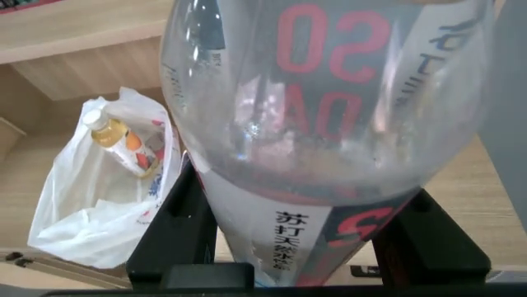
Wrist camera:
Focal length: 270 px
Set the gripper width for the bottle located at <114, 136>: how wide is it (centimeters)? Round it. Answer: roughly 6 centimeters
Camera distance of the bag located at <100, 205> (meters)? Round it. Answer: roughly 0.48 meters
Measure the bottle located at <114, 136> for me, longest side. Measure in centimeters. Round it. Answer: roughly 18 centimeters
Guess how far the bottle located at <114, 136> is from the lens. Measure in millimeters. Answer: roughly 516 millimeters
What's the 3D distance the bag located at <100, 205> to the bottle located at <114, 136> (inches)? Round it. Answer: roughly 5 inches
